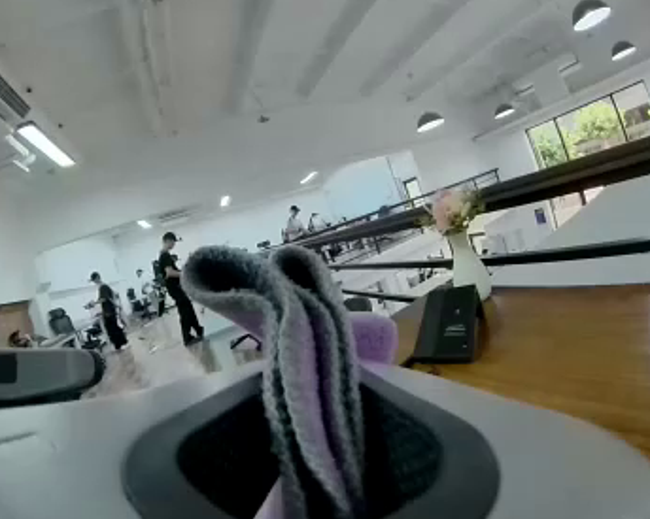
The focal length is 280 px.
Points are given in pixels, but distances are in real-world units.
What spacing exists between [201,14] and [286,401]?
426.3cm

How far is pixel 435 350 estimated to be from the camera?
707mm

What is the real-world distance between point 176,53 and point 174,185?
2738 millimetres

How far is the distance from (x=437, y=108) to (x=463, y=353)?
23.730 ft

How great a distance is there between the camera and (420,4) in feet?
11.086

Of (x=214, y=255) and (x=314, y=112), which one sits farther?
(x=314, y=112)

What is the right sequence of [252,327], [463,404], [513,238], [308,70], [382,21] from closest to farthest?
[463,404] → [252,327] → [382,21] → [308,70] → [513,238]

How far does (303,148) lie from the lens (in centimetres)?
580.6

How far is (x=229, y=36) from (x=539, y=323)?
460.0 cm

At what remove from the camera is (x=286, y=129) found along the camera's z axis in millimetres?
5642

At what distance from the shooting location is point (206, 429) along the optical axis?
0.216ft

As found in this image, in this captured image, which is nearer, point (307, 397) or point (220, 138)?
point (307, 397)

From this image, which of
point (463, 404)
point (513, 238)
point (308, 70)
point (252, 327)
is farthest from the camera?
point (513, 238)

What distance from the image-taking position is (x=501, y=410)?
0.069 m

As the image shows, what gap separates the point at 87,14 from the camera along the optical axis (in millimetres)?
1904

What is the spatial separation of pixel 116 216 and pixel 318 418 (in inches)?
254.94

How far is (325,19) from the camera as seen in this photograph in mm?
3478

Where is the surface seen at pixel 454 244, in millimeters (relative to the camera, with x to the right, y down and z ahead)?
(424, -44, 896)

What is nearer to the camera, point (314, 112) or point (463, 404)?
point (463, 404)

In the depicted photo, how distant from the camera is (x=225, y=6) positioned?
8.715 feet

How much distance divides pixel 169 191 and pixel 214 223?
119.9cm

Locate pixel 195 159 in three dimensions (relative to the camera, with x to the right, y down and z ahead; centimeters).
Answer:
(-265.1, -200.1, 530.4)

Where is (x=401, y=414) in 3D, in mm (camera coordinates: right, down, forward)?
(21, 43, 74)
